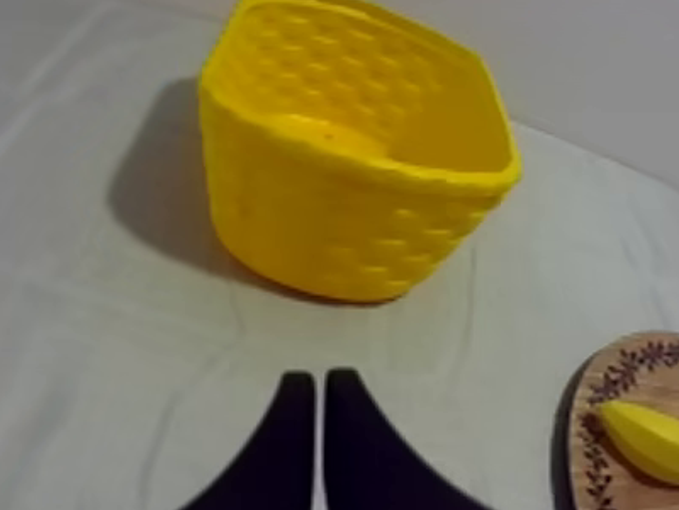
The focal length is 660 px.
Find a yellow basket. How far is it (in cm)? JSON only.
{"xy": [364, 162], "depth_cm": 31.8}
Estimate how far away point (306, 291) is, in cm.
41.0
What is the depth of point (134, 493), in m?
0.279
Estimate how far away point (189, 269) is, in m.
0.399
